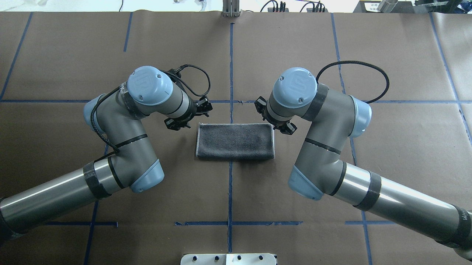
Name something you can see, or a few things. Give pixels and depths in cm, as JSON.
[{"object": "pink towel grey back", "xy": [222, 141], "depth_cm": 83.6}, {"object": "aluminium frame post", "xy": [231, 8], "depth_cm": 99.2}]
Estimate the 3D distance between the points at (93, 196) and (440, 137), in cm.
102.6
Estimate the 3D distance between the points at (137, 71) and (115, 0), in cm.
93.2
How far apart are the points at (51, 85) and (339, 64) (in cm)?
103.4
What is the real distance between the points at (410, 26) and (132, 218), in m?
1.230
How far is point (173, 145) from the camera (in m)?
0.838
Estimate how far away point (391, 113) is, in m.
0.891
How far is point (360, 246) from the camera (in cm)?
73.7
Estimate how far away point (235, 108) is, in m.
0.885
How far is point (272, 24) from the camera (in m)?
1.021
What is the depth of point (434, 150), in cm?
84.2
